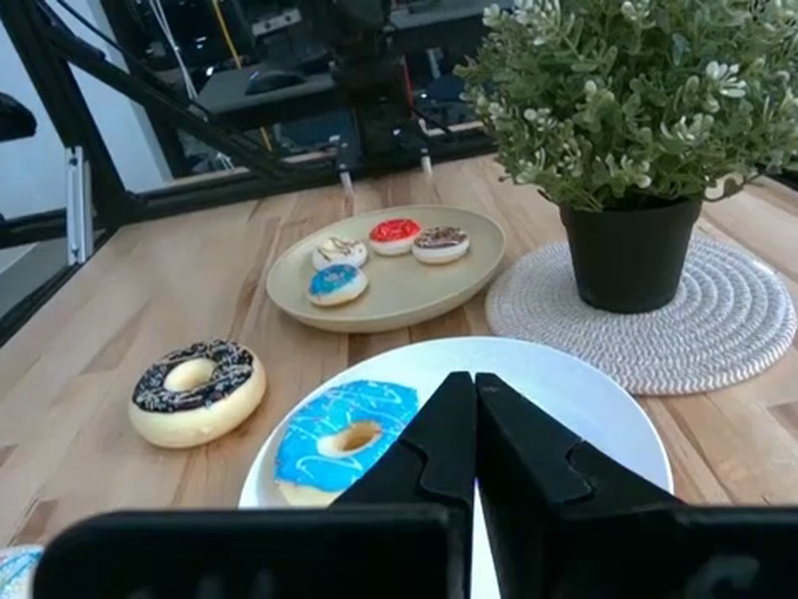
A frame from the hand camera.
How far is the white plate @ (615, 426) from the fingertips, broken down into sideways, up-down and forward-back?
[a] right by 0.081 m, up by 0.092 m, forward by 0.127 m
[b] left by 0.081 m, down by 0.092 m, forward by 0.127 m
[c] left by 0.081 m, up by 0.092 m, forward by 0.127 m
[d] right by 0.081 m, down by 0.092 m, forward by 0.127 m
d
